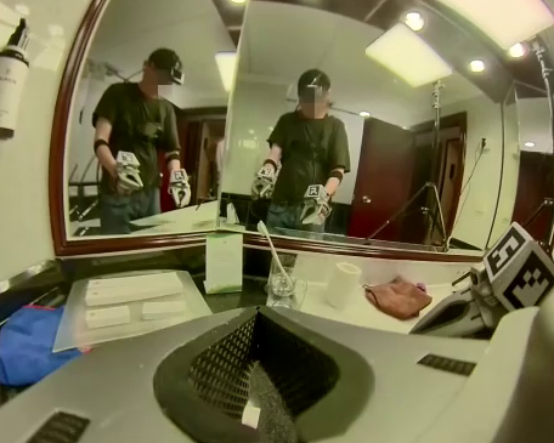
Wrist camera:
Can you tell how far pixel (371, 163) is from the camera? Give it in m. The camera is 1.852 metres from pixel (371, 163).
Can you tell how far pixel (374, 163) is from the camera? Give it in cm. It's roughly 185.6 centimetres from the lens.
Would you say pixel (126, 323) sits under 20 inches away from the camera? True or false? true
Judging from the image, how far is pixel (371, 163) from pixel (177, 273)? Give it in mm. Best guess: 2071 millimetres.
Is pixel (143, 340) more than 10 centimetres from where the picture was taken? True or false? false
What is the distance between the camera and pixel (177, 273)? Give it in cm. Approximately 39.7 centimetres.
